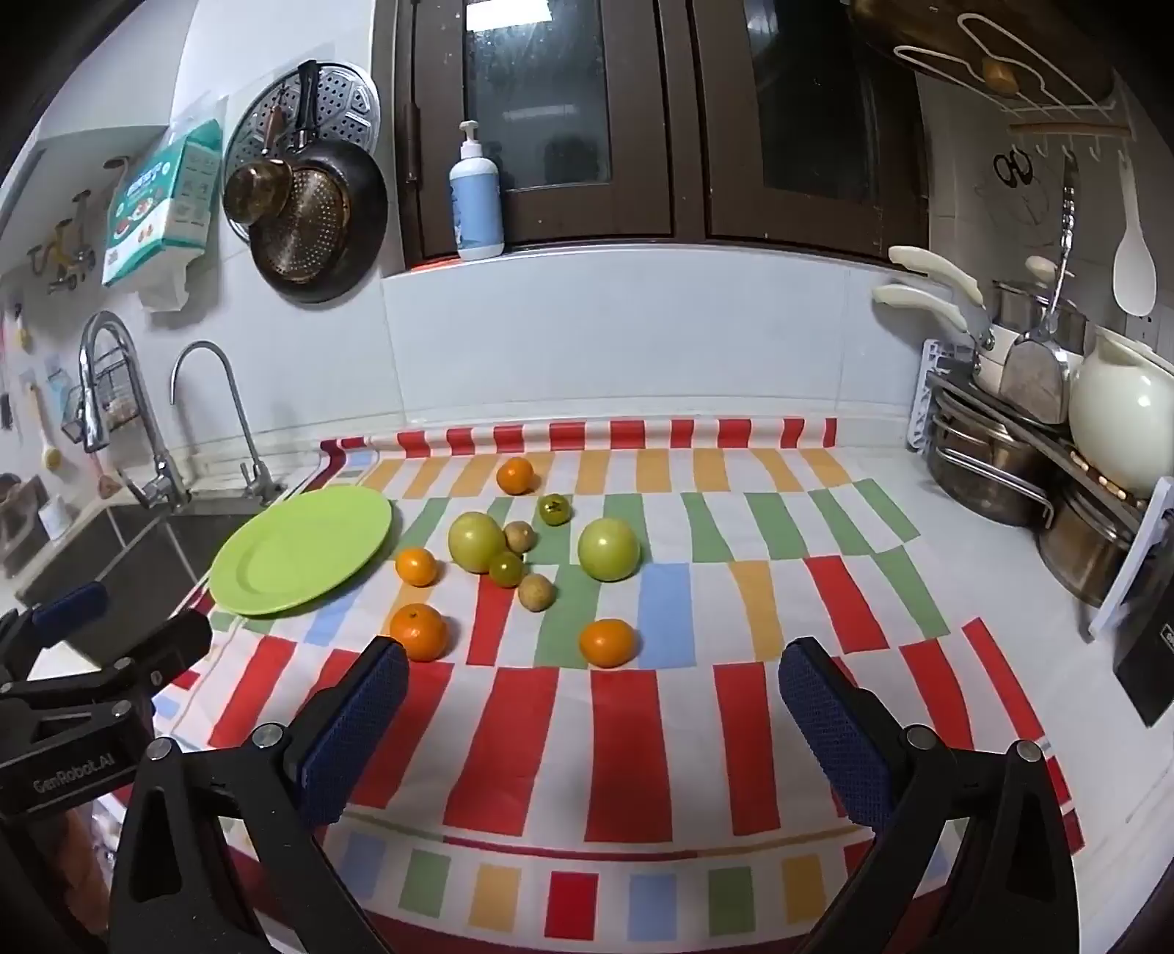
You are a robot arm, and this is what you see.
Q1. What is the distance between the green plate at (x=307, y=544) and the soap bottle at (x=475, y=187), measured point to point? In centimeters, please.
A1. Somewhere around 44.4 cm.

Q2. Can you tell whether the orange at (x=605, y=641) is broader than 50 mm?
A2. Nope

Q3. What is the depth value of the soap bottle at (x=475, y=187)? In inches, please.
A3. I'd say 16.6 in.

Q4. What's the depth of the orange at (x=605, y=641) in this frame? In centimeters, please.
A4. The orange at (x=605, y=641) sits about 27.4 cm away.

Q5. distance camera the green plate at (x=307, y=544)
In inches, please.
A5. It's 16.1 in away.

